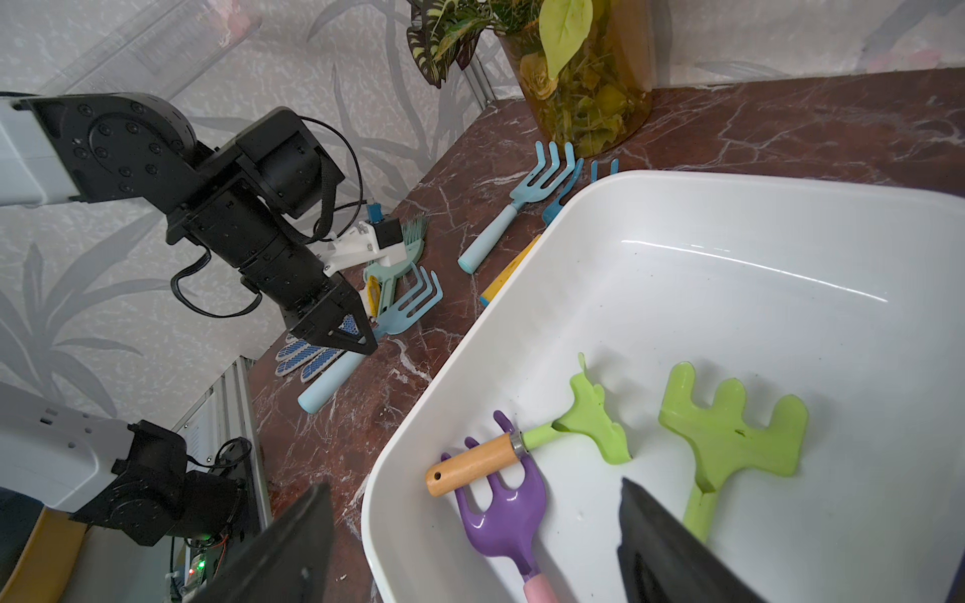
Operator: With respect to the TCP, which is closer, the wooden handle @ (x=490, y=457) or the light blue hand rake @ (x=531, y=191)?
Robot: wooden handle
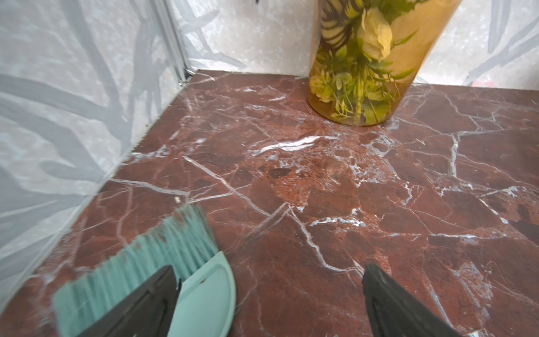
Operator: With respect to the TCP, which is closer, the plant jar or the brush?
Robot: brush
